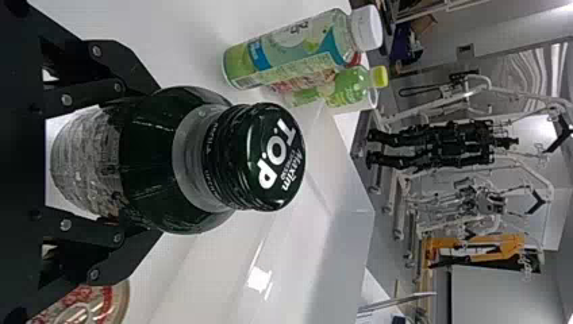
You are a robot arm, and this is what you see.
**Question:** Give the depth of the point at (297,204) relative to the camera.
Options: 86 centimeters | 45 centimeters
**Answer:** 45 centimeters

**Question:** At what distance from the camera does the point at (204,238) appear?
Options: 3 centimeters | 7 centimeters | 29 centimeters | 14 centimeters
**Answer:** 29 centimeters

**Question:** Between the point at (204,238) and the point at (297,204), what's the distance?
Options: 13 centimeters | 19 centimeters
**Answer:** 19 centimeters

